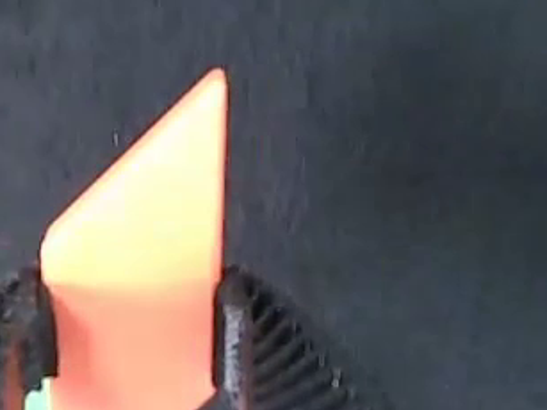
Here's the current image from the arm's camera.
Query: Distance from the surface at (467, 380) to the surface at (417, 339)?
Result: around 1.7 cm
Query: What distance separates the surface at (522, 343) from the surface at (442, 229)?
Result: around 3.8 cm
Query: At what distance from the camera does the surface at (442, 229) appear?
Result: around 22.7 cm
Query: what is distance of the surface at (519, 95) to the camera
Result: around 22.5 cm
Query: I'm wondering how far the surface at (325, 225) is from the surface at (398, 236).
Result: around 2.0 cm
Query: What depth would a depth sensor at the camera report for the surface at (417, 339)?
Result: around 22.9 cm
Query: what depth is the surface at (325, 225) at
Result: around 22.4 cm
